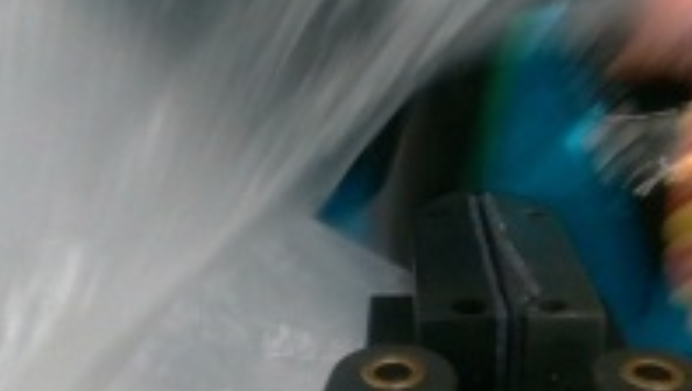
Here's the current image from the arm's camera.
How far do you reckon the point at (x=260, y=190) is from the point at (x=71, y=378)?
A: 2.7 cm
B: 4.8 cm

B

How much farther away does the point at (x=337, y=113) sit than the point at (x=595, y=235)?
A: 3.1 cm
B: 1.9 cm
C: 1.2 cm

A

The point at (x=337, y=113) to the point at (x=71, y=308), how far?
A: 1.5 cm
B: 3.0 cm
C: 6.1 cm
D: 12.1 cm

C

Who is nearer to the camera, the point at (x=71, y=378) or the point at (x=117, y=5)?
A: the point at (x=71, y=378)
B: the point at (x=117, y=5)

A

